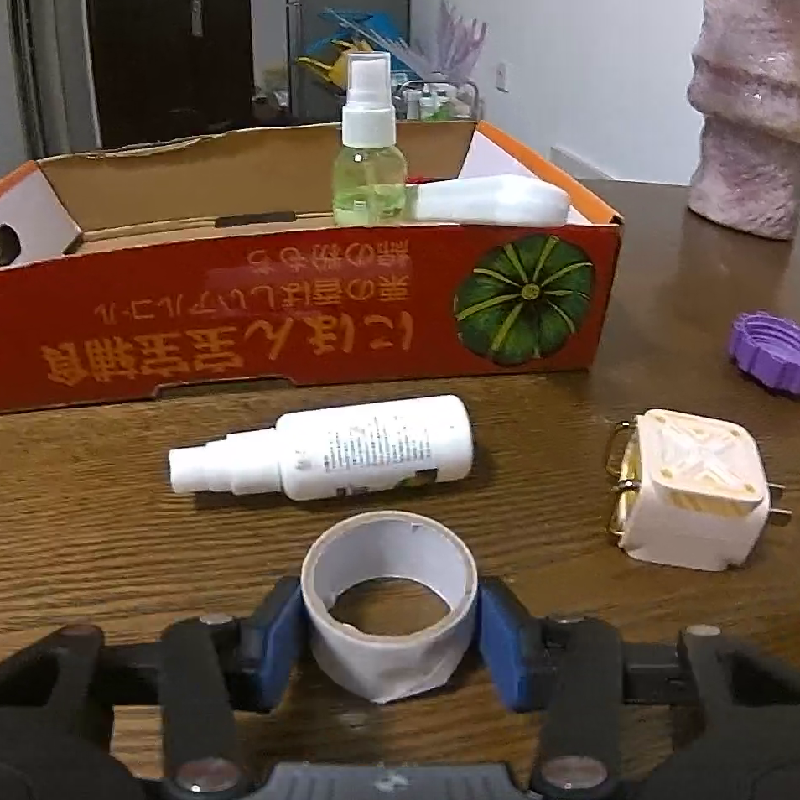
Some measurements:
Q: If the photo were a map with north at the top, would the small green spray bottle seen at <368, 152> be north of the white plug adapter?
A: Yes
Q: From the viewpoint of someone standing in front of the camera but facing toward the lens, on which side, right or left, does the white plug adapter sit relative to the small green spray bottle seen at <368, 152>?
A: Left
Q: Suppose the small green spray bottle seen at <368, 152> is dragged straight away from the white plug adapter. Which way does it move in the camera's view, left or right?
A: Left
Q: To tow the white spray bottle seen at <326, 449> over to the purple cap seen at <779, 353>, which way should the robot drag it, left or right?
A: Right
Q: For a person standing where the camera is and facing the same way, which hand, left or right, is nearer to the purple cap seen at <779, 353>?
A: Right
